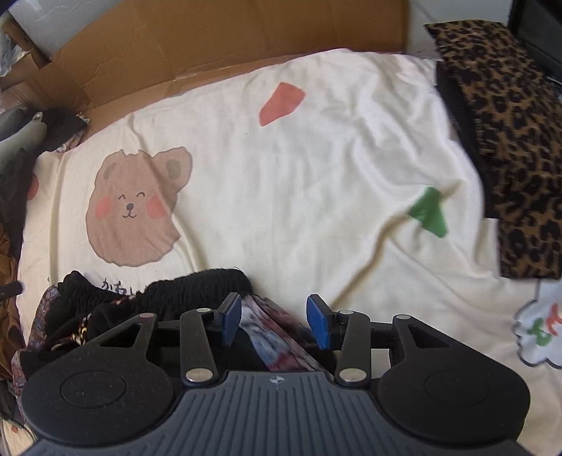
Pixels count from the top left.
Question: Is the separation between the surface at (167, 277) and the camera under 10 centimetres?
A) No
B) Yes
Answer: A)

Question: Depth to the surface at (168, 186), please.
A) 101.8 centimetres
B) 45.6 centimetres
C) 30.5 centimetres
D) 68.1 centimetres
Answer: C)

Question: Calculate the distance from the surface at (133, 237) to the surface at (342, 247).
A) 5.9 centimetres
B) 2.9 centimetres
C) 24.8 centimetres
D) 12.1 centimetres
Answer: C)

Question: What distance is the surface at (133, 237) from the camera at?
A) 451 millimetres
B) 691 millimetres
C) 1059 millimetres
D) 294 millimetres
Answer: D)

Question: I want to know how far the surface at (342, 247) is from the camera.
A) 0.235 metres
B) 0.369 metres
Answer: A)

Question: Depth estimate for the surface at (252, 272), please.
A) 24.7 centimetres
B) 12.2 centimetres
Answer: A)

